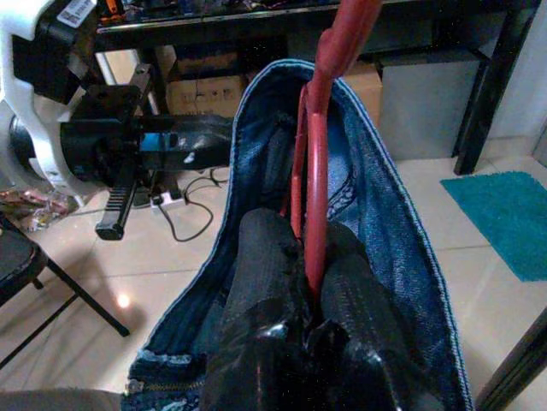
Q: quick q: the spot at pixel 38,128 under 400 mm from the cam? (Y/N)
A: Y.
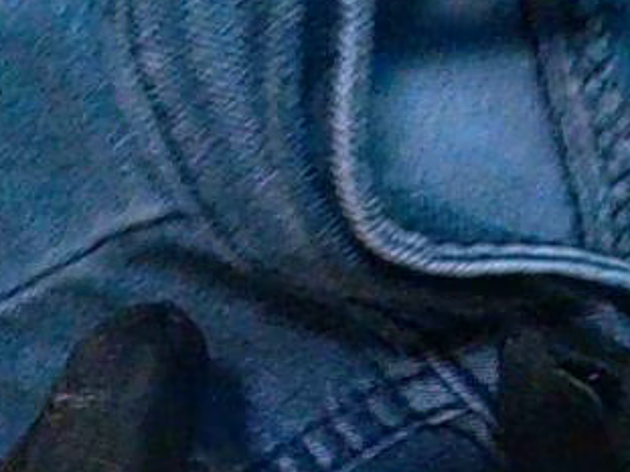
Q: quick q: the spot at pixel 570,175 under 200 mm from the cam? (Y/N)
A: Y.
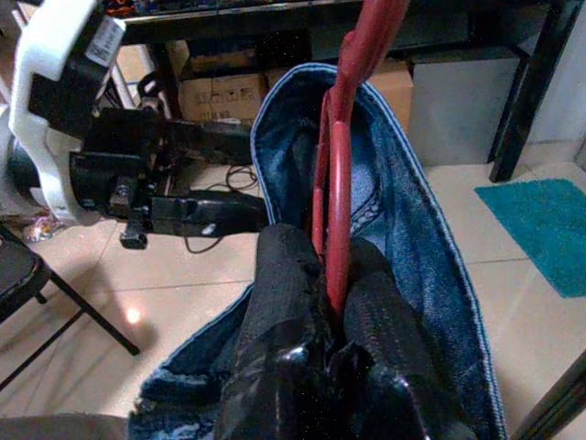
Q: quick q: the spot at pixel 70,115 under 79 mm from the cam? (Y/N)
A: N.
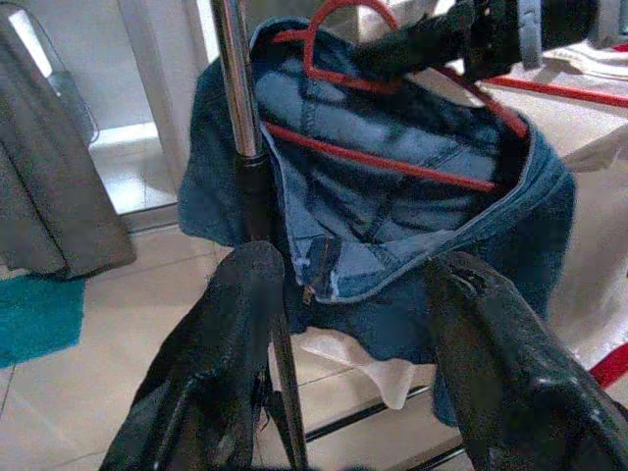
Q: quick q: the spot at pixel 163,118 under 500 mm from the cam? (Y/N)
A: N.
